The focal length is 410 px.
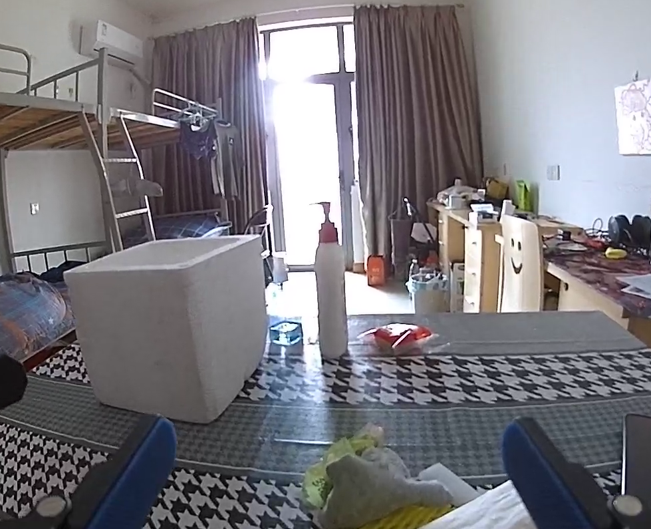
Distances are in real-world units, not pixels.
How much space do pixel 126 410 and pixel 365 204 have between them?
3.655 metres

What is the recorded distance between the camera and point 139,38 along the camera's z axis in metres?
3.608

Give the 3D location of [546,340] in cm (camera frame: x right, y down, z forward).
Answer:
(32.1, 10.4, 52.2)

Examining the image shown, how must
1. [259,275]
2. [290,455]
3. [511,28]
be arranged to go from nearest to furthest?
[290,455] < [259,275] < [511,28]

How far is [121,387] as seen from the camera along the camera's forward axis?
39.2 cm

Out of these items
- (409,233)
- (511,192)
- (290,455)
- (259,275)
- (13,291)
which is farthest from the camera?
(409,233)

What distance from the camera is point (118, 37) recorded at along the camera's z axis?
3.075 m

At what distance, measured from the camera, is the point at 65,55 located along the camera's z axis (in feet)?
8.545

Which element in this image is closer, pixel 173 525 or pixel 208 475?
pixel 173 525

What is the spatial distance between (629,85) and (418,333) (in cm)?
152.4

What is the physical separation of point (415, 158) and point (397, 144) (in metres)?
0.219

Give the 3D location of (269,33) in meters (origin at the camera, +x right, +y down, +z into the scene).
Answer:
(-0.610, -2.502, 3.869)

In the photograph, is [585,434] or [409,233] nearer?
[585,434]

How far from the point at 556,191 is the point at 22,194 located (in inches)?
138.20

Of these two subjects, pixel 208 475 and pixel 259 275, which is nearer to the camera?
pixel 208 475

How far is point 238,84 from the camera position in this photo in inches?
150.64

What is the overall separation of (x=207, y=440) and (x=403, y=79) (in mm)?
3955

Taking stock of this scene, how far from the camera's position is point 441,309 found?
2.729m

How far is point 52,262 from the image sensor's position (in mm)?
2357

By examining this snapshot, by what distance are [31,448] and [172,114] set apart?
3.124 metres

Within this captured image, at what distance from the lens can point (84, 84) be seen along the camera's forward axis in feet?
9.542

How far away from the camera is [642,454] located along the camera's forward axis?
23.9 cm

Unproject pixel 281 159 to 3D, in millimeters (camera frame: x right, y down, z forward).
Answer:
(-453, -1088, 4107)
